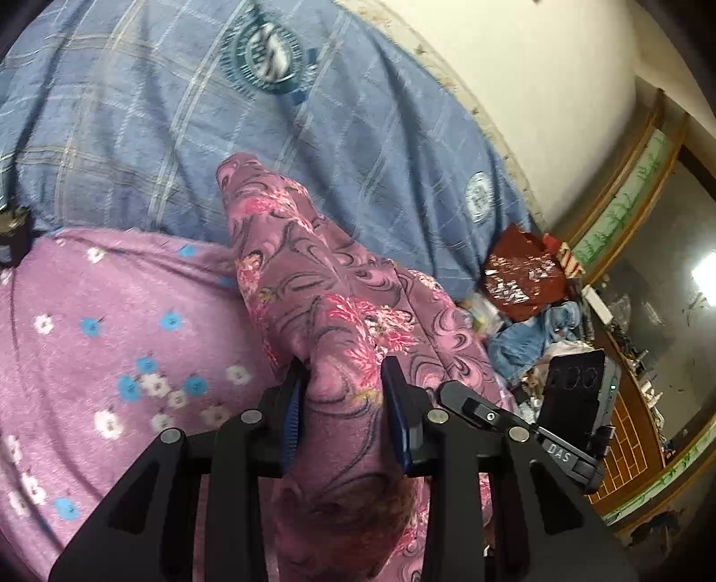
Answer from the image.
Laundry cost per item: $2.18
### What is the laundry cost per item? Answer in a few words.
$2.18 per item

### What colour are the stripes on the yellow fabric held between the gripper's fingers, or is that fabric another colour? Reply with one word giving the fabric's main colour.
Purple

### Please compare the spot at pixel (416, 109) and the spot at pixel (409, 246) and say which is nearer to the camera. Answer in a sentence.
It looks like the spot at pixel (416, 109) is nearer.

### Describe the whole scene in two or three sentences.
A black two-fingered gripper is holding up a piece of purple fabric with pink flowers and dark swirls. Behind it are a purple cloth dotted with blue and white flowers and a large blue checked cloth. On the right there is a pile of assorted items beside a wooden-framed mirror or glass panel that reflects a bright light.

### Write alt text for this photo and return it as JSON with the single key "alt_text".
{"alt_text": "A black gripper pinching a patterned floral cloth in front of checked and flowered bedding in a cluttered room."}

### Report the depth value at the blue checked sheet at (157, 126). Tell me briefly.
Approximately 8.3 in.

